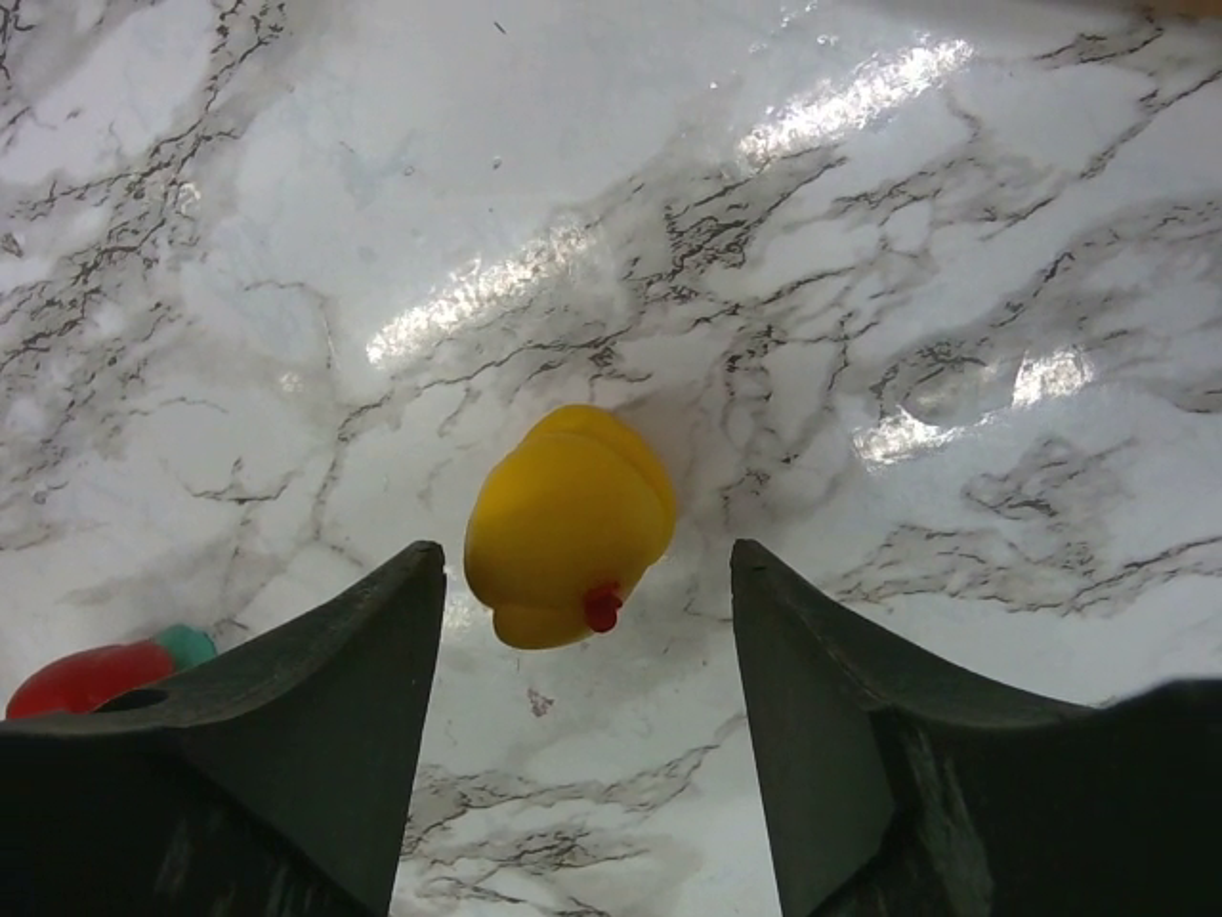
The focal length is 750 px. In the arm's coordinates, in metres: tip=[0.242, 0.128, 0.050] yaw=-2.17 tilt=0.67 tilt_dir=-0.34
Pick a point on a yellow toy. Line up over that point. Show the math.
Yellow toy: at (569, 524)
Spot straight below the gripper: (585, 561)
Error right in the image ~ 0.000 m
Error up in the image ~ 0.012 m
Image right, in the arm's axes = (cos(yaw), sin(yaw)) = (cos(-2.17), sin(-2.17)) = (-0.564, -0.826)
Image up, in the arm's axes = (-sin(yaw), cos(yaw)) = (0.826, -0.564)
Move = error right * image right + error up * image up = 0.000 * (-0.564, -0.826) + 0.012 * (0.826, -0.564) = (0.010, -0.007) m
Target = tip + move = (0.242, 0.128) + (0.010, -0.007) = (0.252, 0.121) m
Length of the move = sqrt(0.010**2 + (-0.007)**2) = 0.012 m
Already lined up (within 0.02 m)? 0.012 < 0.02, so yes
